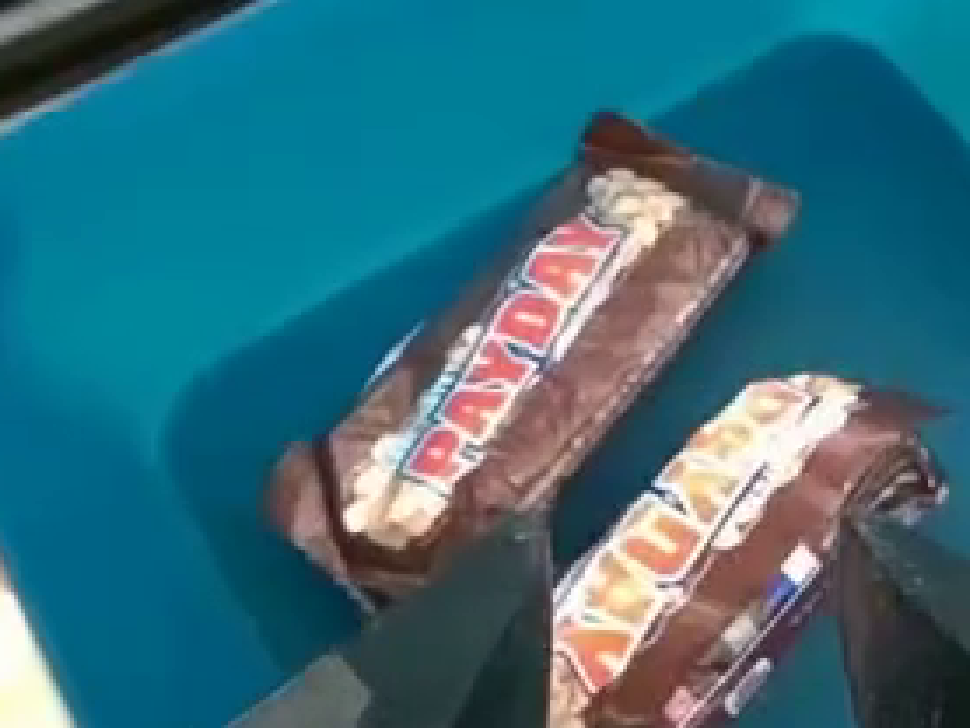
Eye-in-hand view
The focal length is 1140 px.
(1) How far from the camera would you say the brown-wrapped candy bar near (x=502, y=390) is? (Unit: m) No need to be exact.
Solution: 0.19m
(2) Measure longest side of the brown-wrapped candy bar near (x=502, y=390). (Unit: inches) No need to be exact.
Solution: 4in
